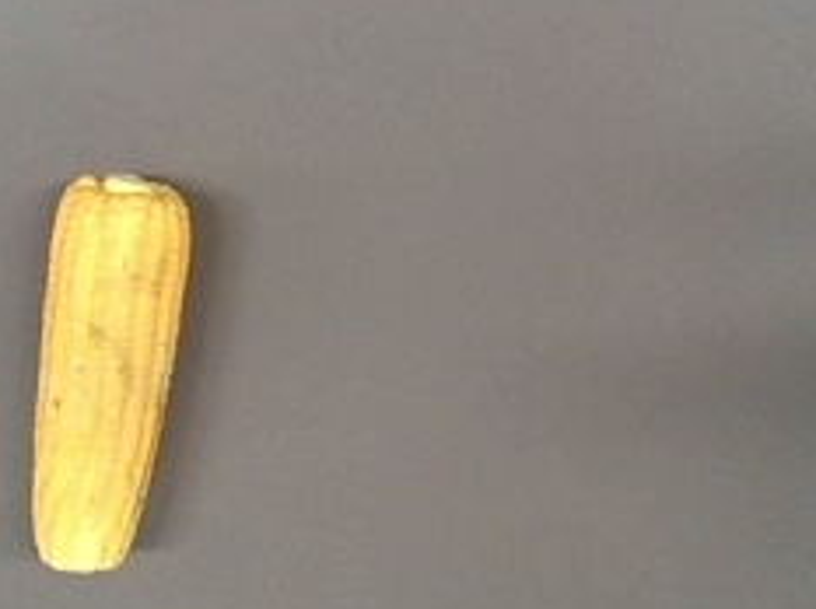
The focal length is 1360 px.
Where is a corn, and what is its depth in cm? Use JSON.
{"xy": [120, 250], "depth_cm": 48.9}
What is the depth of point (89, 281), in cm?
49.0
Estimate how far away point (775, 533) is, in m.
0.551
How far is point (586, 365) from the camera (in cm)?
53.9
